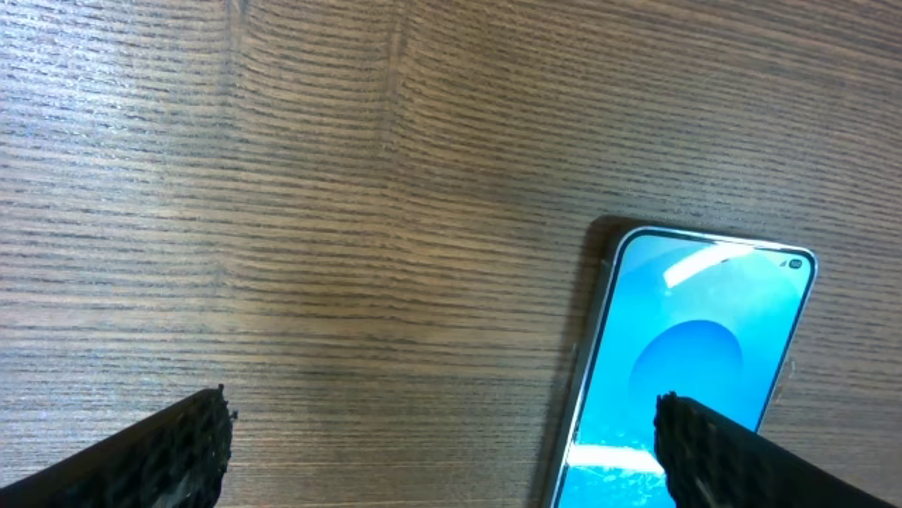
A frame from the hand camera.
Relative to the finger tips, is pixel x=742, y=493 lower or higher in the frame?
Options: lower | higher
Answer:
lower
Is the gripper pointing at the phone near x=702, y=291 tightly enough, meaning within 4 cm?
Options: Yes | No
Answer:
No
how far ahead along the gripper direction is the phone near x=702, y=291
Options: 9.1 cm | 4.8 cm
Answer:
4.8 cm
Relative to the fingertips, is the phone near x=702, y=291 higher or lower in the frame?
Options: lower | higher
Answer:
higher
